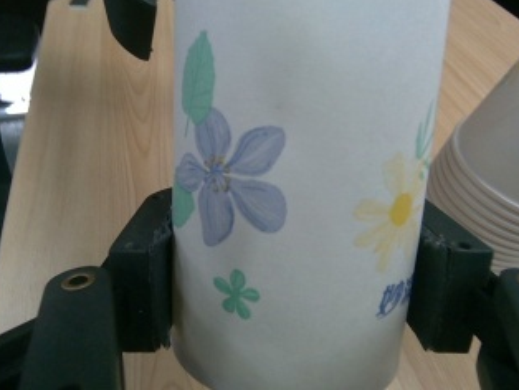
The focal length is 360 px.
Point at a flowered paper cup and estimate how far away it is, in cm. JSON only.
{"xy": [308, 182], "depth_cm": 5.8}
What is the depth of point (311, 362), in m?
0.068
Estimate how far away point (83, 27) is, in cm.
41.0
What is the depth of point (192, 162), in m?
0.065
